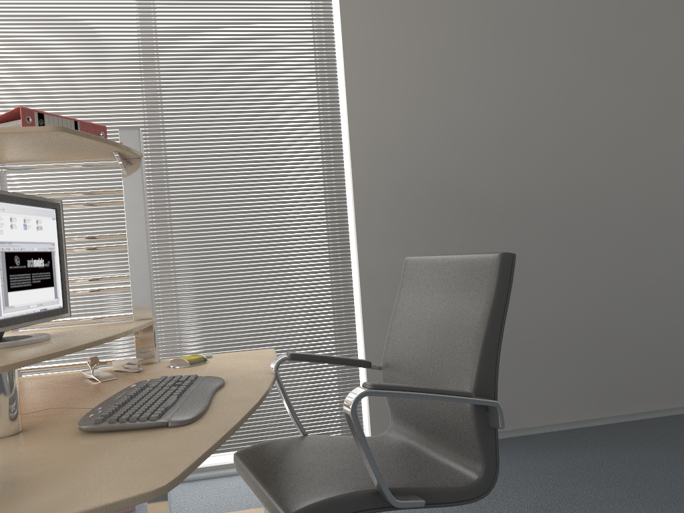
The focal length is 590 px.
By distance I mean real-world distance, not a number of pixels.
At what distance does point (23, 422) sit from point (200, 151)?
189 cm

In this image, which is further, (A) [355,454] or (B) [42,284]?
(B) [42,284]

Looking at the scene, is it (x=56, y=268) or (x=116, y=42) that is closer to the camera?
(x=56, y=268)

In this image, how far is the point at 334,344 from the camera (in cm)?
316

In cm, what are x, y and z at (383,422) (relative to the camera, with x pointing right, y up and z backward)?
(22, -88, -313)

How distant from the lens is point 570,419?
10.9ft

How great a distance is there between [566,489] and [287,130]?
215 centimetres

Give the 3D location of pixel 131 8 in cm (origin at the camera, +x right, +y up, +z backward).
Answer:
(-106, 125, -298)

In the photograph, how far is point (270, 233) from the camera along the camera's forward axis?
3.10 m

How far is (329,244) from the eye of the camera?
10.3 feet

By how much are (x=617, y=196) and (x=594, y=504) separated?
1.77 m

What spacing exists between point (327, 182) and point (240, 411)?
1959 mm

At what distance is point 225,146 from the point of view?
3058 millimetres

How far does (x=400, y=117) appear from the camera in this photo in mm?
3152

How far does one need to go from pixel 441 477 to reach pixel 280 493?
1.34 feet

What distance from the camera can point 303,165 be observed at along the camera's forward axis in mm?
3131

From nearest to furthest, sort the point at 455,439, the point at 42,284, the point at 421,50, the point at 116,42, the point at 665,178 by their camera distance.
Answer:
the point at 455,439 < the point at 42,284 < the point at 116,42 < the point at 421,50 < the point at 665,178

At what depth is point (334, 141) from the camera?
125 inches

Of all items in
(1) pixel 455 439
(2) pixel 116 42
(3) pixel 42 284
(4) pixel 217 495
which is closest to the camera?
(1) pixel 455 439

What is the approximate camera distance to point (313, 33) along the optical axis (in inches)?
124

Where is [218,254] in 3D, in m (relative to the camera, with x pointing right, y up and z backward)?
(-0.63, 0.01, -3.05)

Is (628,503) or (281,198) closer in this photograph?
(628,503)

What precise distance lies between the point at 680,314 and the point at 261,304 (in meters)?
2.42
